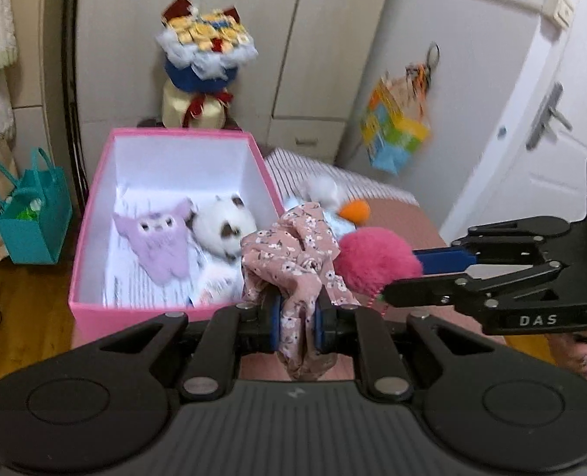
Q1. Report the depth value at the pom-pom @ (378, 259).
A1. It's about 0.197 m away.

Q2. how far away is the pink floral scrunchie @ (295, 252) from the camera in this shot
A2. The pink floral scrunchie @ (295, 252) sits about 0.149 m away.

Q3. Tell me the distance between the white plush @ (225, 226) and the teal bag @ (34, 218).
A3. approx 0.814 m

Q4. Which of the point at (113, 268) or the bouquet @ (204, 52) is the shorter distance from the camera?
A4. The point at (113, 268) sits closer.

Q5. whether the teal bag @ (34, 218) is farther from the viewer than the white plush @ (225, 226)
A5. Yes.

Q6. The purple plush @ (156, 244) or the open pink box @ (86, 252): which one is farther away from the camera?
A6. The purple plush is further.

Q7. depth check: the point at (511, 250) vs the point at (393, 437), which is farther
A7. The point at (511, 250), I'd say.

